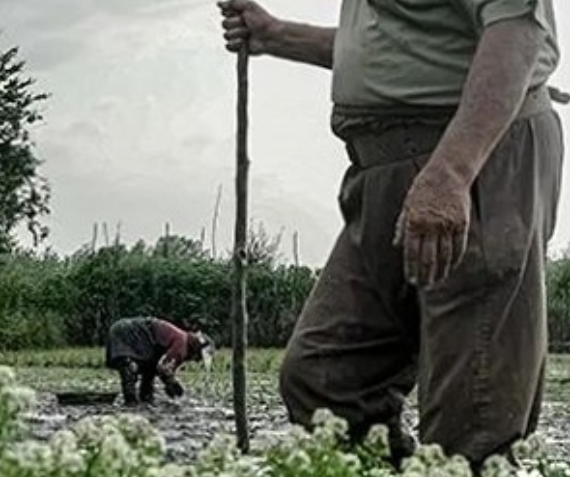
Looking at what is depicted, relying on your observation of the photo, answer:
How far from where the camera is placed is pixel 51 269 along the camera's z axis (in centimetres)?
2932

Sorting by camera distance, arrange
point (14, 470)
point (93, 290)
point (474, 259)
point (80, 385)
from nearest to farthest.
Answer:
point (14, 470), point (474, 259), point (80, 385), point (93, 290)

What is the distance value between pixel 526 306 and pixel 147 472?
1.64 meters

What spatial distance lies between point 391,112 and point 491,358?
682 mm

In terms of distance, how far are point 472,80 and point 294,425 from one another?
0.90 m

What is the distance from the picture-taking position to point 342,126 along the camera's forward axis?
15.4 feet

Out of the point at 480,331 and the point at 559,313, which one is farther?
the point at 559,313

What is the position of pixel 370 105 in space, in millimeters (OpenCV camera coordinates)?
(219, -344, 4590)

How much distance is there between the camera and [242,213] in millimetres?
5940

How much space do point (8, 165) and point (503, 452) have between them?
25.8m

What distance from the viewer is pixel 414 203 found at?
4.08 m

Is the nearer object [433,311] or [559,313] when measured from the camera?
[433,311]

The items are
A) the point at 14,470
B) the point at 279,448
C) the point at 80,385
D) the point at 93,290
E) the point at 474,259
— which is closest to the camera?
the point at 14,470

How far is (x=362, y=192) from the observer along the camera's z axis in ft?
15.4

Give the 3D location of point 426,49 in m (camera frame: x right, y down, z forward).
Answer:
(0.36, -0.48, 4.51)

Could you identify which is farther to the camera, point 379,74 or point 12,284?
point 12,284

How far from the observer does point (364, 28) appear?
15.2 feet

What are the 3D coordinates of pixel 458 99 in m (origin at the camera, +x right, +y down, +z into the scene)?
(0.43, -0.35, 4.45)

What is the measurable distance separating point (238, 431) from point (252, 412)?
27.6 ft

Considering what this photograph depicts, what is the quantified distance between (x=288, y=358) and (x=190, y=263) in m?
22.6

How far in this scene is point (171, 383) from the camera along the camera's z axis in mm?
16837

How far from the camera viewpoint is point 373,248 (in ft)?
15.2

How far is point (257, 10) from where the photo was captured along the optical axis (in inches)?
202
